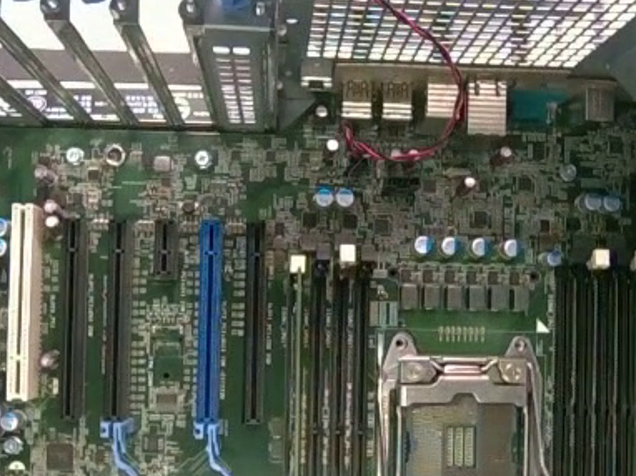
How much is the distance from the point at (175, 170) to the point at (447, 415)? Report lengths in centimetres. About 16.8cm
Estimate depth: the point at (403, 315). Report lengths in centimetres. About 30.3cm
Tell me the distance from the camera to the point at (598, 15). Report lengths in centimetres. About 23.6cm
What is the distance between the point at (340, 307) and the point at (413, 165), measured point to point? Report lengths in centimetres. About 7.4cm
How far away does the point at (340, 307) sit from the point where this was shot? Report lengths in centimetres. About 29.6cm
How much distance lies between the point at (598, 15) and the point at (480, 353), point to point? Report lengths in centimetres. About 14.7cm
